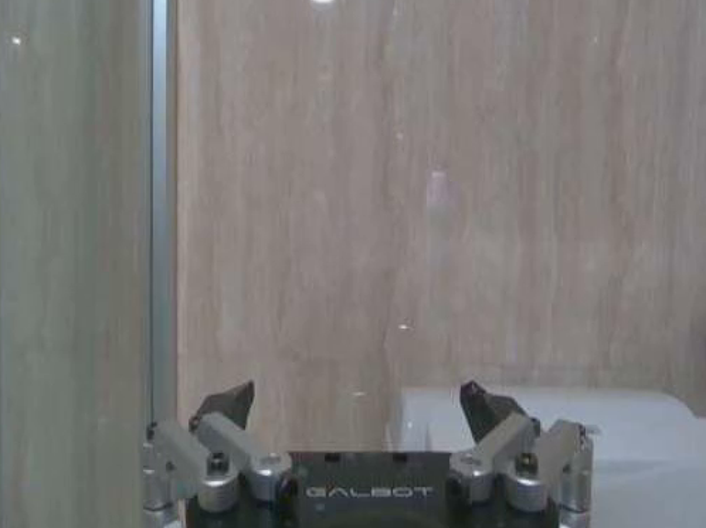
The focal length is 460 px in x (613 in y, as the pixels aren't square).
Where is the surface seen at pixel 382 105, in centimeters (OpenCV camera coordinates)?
(4.6, -19.7, 76.1)

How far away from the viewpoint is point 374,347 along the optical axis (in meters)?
0.75

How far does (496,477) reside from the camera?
0.441 feet

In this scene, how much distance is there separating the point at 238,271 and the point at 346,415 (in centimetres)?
24.6

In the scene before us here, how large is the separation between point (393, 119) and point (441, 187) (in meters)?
0.12

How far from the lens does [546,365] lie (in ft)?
2.46

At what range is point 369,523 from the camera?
0.400 feet

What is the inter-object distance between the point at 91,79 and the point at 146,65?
0.09 metres

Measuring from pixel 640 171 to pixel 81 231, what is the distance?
892 millimetres

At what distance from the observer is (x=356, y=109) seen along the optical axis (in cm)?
75.8

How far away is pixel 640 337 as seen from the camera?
29.50 inches

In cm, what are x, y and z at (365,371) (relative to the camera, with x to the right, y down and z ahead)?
(1.7, 13.1, 74.5)

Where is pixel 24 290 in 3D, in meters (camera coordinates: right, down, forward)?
(-0.516, 0.032, 0.702)

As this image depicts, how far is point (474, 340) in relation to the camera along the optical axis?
0.75 meters

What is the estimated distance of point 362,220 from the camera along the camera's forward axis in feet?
2.48

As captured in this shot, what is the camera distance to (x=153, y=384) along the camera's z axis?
69.0 centimetres

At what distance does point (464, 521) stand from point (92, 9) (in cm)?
81.1

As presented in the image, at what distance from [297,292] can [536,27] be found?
0.52 metres
